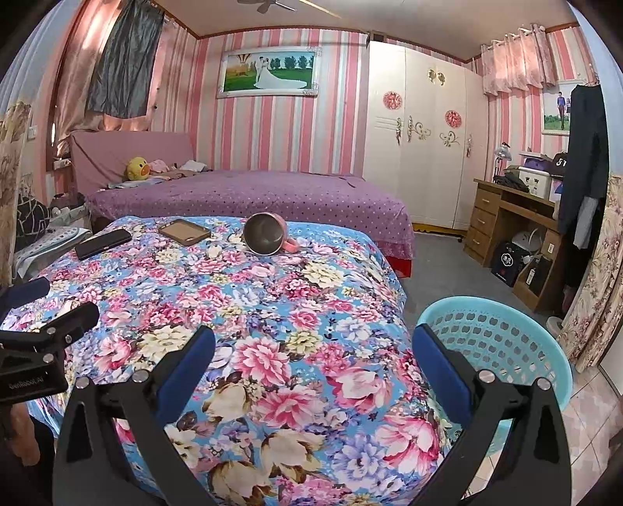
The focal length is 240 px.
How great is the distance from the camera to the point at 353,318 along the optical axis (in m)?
0.272

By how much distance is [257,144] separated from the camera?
9.147ft

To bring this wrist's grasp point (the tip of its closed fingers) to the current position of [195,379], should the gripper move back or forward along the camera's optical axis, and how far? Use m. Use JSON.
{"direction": "back", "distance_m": 0.050}

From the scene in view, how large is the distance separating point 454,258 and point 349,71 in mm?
2542

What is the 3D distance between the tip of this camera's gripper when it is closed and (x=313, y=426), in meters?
0.099

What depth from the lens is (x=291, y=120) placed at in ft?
8.739

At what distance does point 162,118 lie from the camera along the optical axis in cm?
207.7

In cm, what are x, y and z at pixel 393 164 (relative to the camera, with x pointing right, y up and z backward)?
(84.7, 95.5, -227.6)

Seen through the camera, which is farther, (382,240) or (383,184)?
(383,184)

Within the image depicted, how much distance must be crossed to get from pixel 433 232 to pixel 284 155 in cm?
204.8

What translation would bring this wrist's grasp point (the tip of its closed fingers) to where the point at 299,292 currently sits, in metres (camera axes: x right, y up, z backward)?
(-0.018, -0.014, -0.200)

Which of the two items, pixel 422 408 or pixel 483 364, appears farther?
pixel 483 364

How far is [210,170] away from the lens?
9.192ft

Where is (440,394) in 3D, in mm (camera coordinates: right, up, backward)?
(49, -53, -71)

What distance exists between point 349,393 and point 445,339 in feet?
0.775

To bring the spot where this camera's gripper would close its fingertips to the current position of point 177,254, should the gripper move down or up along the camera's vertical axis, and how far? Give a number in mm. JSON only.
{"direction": "up", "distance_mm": 38}

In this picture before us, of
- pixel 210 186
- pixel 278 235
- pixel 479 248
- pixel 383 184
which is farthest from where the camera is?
pixel 383 184

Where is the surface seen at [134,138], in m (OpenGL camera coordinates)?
(-1.701, 1.126, -1.627)

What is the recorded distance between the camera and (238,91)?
8.135ft

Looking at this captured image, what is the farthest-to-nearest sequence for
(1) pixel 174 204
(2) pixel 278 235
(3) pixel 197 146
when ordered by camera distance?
(3) pixel 197 146 > (1) pixel 174 204 > (2) pixel 278 235

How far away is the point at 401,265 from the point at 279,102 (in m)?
2.575

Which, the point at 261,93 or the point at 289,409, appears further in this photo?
the point at 261,93

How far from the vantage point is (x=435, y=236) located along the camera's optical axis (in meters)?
2.405

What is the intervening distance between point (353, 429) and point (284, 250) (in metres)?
0.353

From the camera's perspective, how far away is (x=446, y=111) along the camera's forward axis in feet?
6.581

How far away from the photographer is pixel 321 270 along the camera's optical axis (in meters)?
0.370

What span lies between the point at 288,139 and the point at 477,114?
242.0cm
